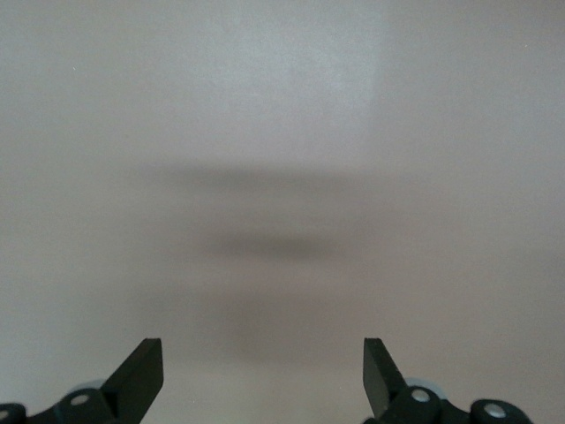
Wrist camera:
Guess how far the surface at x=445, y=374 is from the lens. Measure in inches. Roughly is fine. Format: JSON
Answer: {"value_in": 22}
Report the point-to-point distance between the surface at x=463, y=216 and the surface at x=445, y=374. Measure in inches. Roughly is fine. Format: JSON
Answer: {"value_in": 11}
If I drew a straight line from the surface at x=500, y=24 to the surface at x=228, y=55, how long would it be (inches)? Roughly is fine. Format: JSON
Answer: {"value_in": 13}
